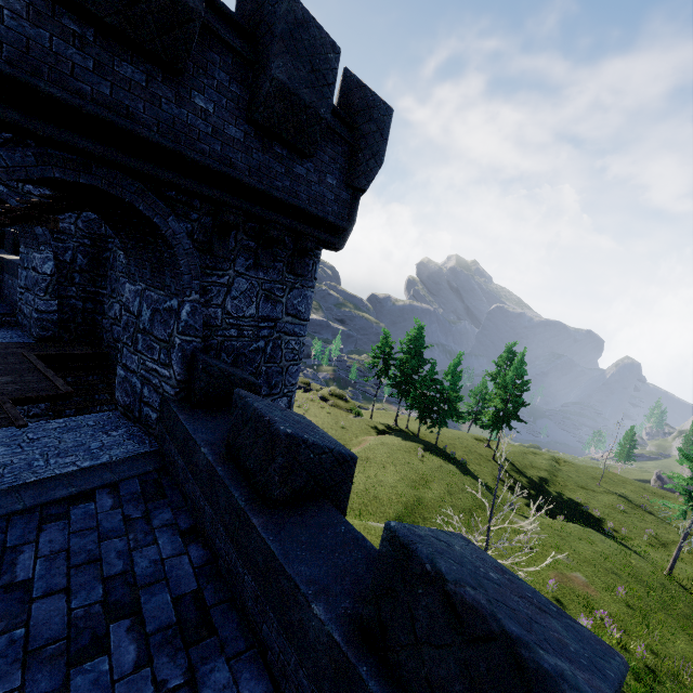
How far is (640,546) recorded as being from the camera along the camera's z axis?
27.1 metres

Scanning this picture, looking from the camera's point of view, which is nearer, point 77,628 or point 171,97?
point 77,628

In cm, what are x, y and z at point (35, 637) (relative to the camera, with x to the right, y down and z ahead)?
(-276, 257, 307)

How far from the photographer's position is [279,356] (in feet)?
26.8

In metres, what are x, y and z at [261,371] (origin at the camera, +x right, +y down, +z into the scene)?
(-1.92, 0.57, 7.82)

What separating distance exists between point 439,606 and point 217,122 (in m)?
6.29

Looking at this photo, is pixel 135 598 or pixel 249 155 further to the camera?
pixel 249 155

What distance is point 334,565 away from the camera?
10.4 feet

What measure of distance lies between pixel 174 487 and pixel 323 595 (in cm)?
356

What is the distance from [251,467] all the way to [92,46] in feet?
16.6

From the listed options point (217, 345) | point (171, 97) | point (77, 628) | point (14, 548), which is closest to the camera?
point (77, 628)

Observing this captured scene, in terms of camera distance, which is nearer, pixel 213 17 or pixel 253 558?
pixel 253 558

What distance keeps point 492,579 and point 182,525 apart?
4039 millimetres

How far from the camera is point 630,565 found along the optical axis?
76.9 ft

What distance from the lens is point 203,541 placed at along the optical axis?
450 centimetres

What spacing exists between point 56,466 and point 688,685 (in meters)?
25.7

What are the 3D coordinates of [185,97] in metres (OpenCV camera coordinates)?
(-2.20, -3.40, 4.73)

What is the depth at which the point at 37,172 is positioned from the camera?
13.3 feet

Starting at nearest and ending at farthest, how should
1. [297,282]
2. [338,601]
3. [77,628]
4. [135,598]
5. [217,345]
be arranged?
[338,601]
[77,628]
[135,598]
[217,345]
[297,282]

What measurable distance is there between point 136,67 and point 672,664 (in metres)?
28.3

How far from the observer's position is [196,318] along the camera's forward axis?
19.7 feet

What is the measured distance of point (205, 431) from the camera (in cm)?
520

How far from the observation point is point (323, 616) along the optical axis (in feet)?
8.75
